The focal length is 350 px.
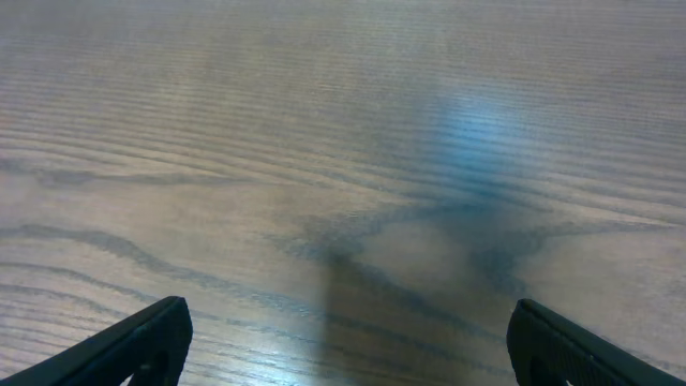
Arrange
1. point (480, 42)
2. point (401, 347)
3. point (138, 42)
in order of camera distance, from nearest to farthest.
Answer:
1. point (401, 347)
2. point (480, 42)
3. point (138, 42)

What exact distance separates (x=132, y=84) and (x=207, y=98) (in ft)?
0.228

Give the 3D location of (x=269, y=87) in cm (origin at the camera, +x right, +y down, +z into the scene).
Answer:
(-5.7, -8.0, 26.0)

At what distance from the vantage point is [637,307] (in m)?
0.179

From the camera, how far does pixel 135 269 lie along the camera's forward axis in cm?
21.5

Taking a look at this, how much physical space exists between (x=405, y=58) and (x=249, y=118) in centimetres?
12.3

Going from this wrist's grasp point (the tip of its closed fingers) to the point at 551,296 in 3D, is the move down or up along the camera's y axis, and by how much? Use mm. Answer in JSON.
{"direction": "down", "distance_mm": 21}

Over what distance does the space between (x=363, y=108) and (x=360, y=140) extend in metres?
0.026

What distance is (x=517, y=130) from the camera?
0.226m

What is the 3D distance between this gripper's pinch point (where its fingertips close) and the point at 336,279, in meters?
0.106

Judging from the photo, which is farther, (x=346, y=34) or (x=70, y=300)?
(x=346, y=34)

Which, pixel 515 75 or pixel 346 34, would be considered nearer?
pixel 515 75

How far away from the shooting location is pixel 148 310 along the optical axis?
82 millimetres

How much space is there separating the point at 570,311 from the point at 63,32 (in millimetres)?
445

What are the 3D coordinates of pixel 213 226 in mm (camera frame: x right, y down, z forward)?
(-84, 21, 221)

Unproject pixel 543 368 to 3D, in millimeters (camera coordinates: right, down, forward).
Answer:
(46, 41, 80)

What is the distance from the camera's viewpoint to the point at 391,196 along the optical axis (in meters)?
0.217

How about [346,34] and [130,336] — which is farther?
[346,34]

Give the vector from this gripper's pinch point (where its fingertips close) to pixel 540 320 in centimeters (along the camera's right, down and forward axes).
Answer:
(4.6, -0.4, -1.5)

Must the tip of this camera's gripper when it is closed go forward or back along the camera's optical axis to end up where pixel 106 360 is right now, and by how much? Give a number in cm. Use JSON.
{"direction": "back", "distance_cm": 3.0}

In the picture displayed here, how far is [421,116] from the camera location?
0.777ft

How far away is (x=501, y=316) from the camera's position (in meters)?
0.184

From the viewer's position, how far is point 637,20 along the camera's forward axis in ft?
0.820

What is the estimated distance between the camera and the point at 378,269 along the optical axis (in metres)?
0.200

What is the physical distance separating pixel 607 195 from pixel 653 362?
8.9 cm

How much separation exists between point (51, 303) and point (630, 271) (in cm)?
33.7

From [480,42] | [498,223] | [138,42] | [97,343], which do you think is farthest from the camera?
[138,42]
